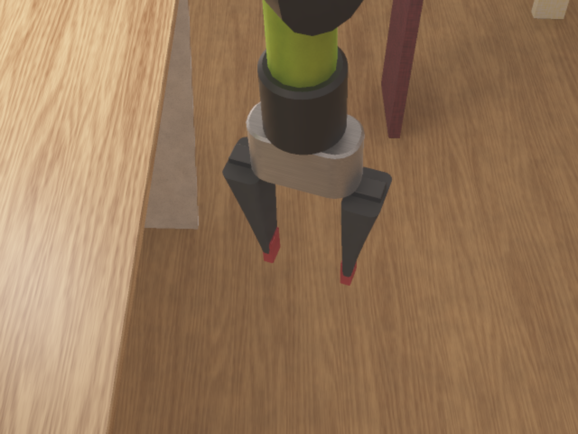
Give me the direct distance from pixel (538, 23) to pixel (303, 85).
[A] 1561 millimeters
[B] 2390 millimeters
[C] 665 millimeters
[D] 1019 millimeters
-> B
Tell me the distance from the viewpoint to pixel (538, 23).
[A] 1694 millimeters
[B] 1066 millimeters
[C] 4280 millimeters
[D] 2693 millimeters
-> D
Report the depth value at pixel (230, 140).
[A] 2239 millimeters
[B] 1108 millimeters
[C] 548 millimeters
-> A
From where this photo was taken, how far away is pixel (476, 118)?
[A] 2344 millimeters
[B] 1302 millimeters
-> A
dist pixel (476, 118) to pixel (316, 50)?
[A] 3211 millimeters
[B] 1178 millimeters
[C] 714 millimeters
[D] 1945 millimeters
-> D
I want to know how far pixel (303, 85) is from the camera.
[A] 489 millimeters
[B] 234 millimeters
-> A
Measure the straight-line distance from pixel (313, 135) to pixel (230, 140).
[A] 3393 millimeters
[B] 1739 millimeters
-> B
